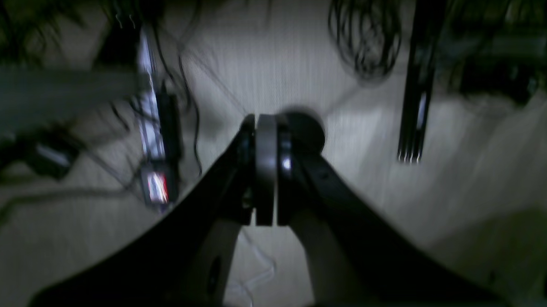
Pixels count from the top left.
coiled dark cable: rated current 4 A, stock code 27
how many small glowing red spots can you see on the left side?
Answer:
one
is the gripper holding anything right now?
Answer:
nothing that I can see
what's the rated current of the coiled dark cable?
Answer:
4 A
depth from camera for the spot at (x=156, y=183)
I need it in cm. Just the number.
Answer:
78.3
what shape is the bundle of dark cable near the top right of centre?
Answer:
It's looped into a loose, elongated coil.
Q: distance between the spot at (x=156, y=183) and the spot at (x=196, y=75), in cm? Just the number.
Answer:
36.0
Give me the range from the camera to the spot at (x=175, y=145). I need it in cm. Just the number.
Answer:
79.2
Find the distance between the spot at (x=91, y=123) and the camera. I need it in cm. Just the number.
Answer:
75.5
